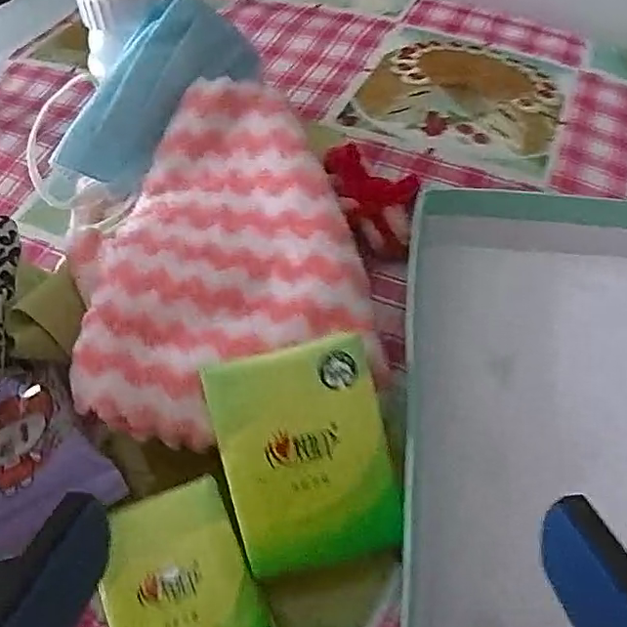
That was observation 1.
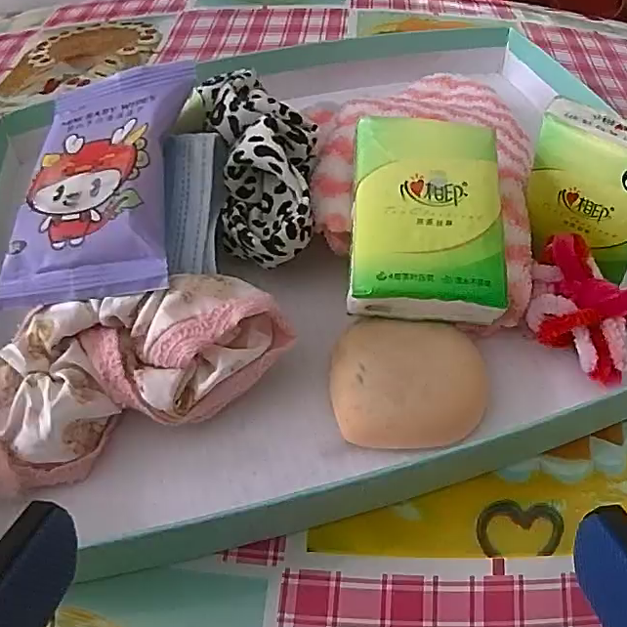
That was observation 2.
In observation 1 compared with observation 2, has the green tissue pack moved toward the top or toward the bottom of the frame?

toward the bottom

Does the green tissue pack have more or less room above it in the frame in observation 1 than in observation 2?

more

